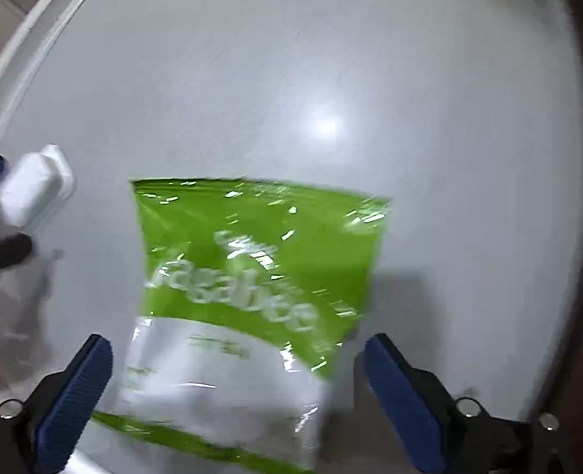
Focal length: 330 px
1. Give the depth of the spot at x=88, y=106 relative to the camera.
It's about 151 millimeters away.
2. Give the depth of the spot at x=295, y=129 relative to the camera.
It's about 143 millimeters away.
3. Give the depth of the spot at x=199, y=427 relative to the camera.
It's about 117 millimeters away.
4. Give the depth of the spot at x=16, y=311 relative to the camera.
It's about 137 millimeters away.
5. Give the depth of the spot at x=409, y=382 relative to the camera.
It's about 83 millimeters away.
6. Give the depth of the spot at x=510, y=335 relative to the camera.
It's about 127 millimeters away.
